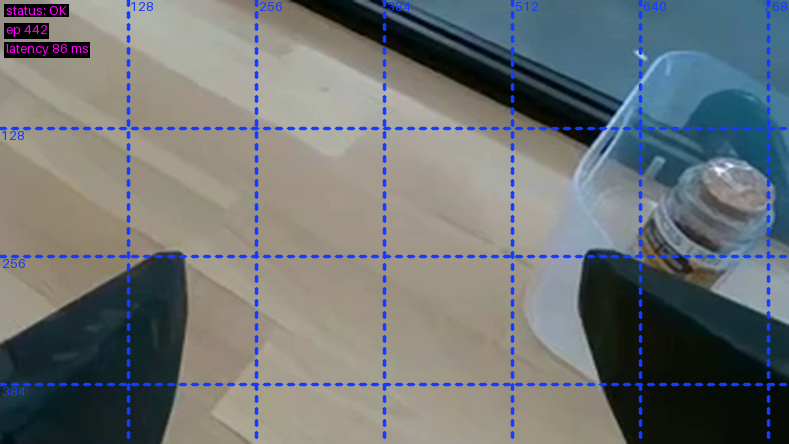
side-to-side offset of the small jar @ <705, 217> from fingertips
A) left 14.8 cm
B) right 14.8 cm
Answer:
B
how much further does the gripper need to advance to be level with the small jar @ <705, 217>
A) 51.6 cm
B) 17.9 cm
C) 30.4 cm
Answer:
B
